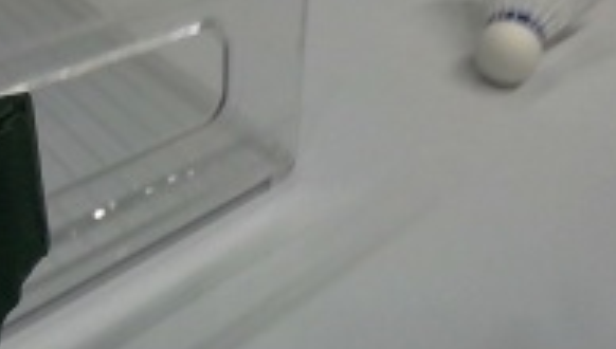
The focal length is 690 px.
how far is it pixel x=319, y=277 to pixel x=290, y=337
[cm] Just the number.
2
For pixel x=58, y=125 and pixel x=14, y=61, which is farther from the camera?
pixel x=58, y=125
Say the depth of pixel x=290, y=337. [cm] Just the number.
18
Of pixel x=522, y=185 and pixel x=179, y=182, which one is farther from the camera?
pixel x=522, y=185
